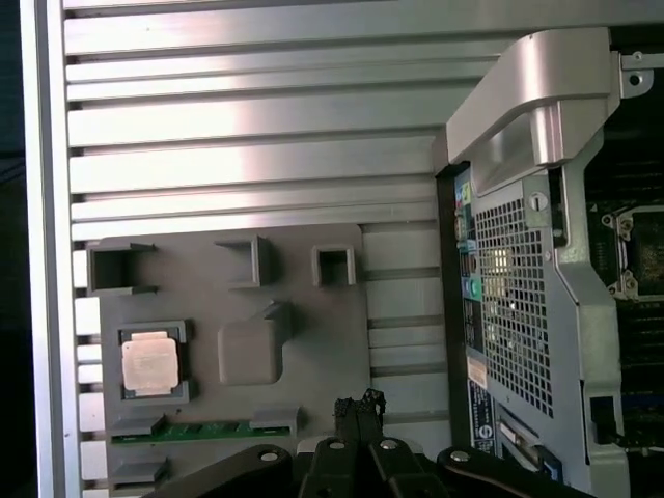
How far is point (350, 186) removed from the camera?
1.131ft

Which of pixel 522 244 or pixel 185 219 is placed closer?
pixel 522 244

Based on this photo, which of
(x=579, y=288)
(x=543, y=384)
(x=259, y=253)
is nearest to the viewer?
(x=579, y=288)

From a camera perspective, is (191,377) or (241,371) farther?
(191,377)

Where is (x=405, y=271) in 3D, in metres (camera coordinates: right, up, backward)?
(0.062, -0.014, -0.343)

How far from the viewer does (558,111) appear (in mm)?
177

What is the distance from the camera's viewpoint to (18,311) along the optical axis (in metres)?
1.18

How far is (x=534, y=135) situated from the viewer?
0.615ft

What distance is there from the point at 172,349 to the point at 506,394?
0.792 ft

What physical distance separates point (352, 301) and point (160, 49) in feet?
0.88

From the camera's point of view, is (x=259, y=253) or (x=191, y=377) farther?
(x=191, y=377)

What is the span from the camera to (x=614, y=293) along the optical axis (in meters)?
0.32

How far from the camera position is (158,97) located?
0.35m

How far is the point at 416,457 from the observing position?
10.8cm

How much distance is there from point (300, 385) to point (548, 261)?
0.22m

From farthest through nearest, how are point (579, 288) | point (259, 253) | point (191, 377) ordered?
1. point (191, 377)
2. point (259, 253)
3. point (579, 288)

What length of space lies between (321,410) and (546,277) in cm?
21.2

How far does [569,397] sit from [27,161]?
0.42 meters

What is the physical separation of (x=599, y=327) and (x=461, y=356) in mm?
160

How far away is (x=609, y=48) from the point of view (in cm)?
17.5

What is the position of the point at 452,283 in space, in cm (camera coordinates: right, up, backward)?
(9.6, -2.3, -32.4)

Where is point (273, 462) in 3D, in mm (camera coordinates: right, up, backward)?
(-14, -50, -99)

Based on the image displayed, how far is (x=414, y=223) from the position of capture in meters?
0.34
